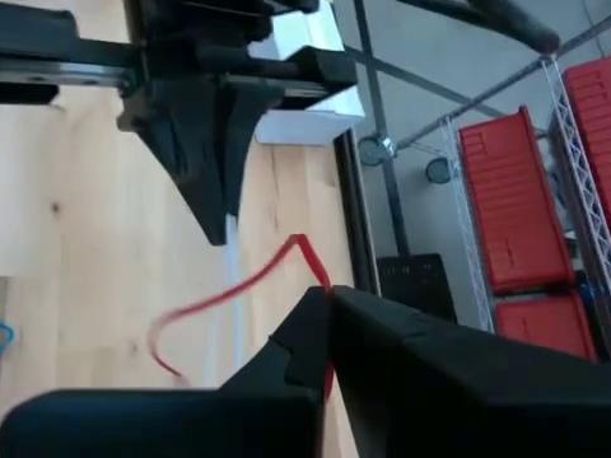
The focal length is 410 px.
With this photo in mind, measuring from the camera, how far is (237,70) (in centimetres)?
19.7

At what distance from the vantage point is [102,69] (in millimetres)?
167

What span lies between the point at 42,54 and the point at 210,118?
2.80 inches

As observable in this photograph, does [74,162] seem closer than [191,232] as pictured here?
Yes

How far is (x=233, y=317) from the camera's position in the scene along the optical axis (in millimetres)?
397

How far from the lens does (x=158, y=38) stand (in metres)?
0.17

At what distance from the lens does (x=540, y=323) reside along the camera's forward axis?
1157mm

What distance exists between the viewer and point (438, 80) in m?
2.25

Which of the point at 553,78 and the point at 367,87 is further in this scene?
the point at 367,87

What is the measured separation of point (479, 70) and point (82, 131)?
270.2cm

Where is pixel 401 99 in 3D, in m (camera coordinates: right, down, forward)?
(0.455, -0.615, 1.986)

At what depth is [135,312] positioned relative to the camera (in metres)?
0.34

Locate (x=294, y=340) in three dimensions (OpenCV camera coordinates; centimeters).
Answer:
(-0.2, 2.0, 7.3)

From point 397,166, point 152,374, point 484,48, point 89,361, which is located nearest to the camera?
point 89,361

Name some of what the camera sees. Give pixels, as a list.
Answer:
- red band (232,293)

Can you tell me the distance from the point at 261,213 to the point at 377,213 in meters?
1.24

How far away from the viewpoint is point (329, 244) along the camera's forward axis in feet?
1.63

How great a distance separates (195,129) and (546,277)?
1249 mm
